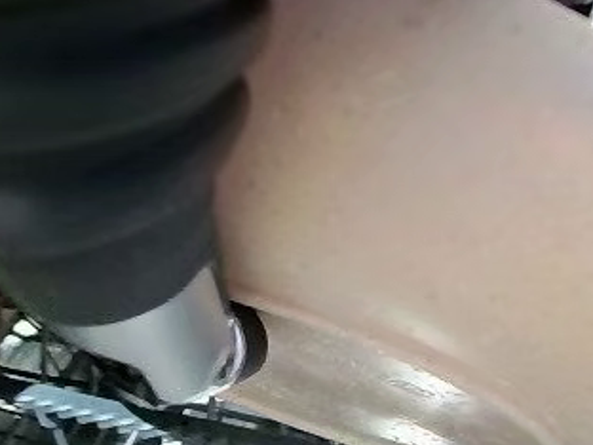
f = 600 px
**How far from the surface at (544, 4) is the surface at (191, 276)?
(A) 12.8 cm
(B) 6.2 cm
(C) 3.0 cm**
B

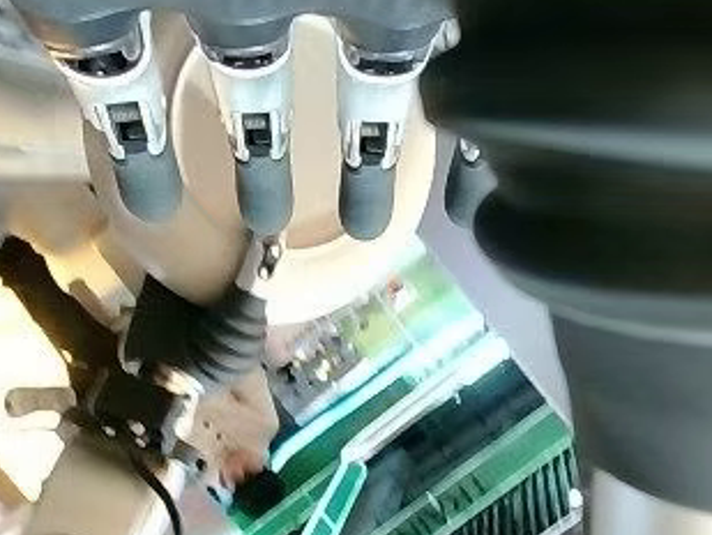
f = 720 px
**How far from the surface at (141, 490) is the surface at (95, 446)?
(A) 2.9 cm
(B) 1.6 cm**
A

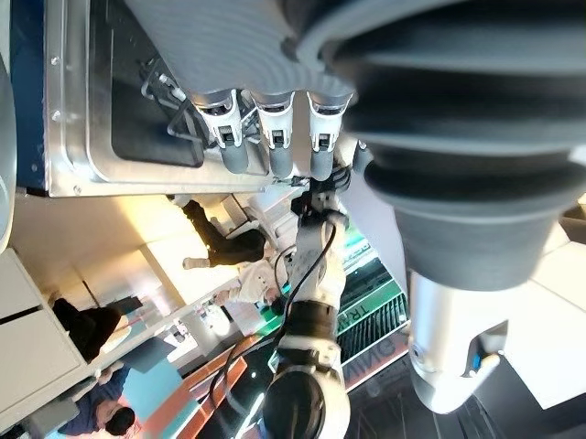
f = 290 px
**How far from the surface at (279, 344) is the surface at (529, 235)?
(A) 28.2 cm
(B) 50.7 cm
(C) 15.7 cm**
A

